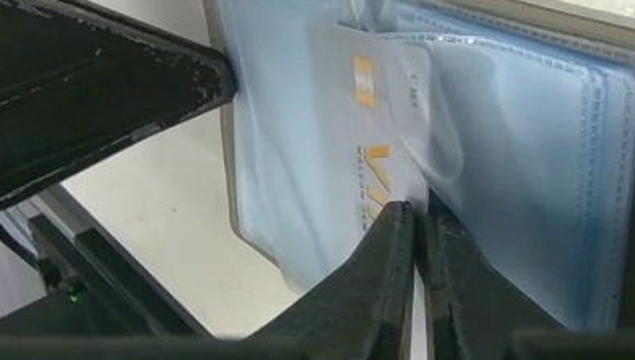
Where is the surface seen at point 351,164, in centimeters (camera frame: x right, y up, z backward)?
(0.9, 0.4, -18.3)

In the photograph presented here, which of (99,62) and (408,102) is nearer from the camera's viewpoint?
(408,102)

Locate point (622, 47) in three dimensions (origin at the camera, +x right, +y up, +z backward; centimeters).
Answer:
(5.2, 2.2, -11.2)

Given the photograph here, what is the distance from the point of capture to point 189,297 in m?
0.349

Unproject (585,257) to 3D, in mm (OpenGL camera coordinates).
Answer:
(52, -15, -131)

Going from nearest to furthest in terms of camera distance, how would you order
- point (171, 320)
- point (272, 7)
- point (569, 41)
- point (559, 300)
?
point (569, 41), point (559, 300), point (272, 7), point (171, 320)

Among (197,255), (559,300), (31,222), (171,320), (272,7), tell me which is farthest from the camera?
(31,222)

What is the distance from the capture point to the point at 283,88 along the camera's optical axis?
198mm

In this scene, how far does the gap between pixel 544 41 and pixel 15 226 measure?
1.653 ft

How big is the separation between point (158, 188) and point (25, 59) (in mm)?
138

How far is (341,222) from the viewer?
19.8 centimetres

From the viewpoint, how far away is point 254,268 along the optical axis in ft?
0.899

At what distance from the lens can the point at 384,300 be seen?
0.304 ft

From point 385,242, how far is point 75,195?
362 mm

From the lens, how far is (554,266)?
0.138 metres

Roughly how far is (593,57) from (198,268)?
0.782ft

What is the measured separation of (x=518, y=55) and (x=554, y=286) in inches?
1.89

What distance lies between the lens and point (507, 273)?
5.89 inches

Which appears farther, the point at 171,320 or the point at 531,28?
the point at 171,320

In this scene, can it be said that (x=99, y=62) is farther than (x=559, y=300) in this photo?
Yes

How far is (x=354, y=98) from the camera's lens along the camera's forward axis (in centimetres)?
17.2

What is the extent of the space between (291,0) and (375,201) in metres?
0.056

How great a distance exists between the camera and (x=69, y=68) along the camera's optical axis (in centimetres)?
19.6
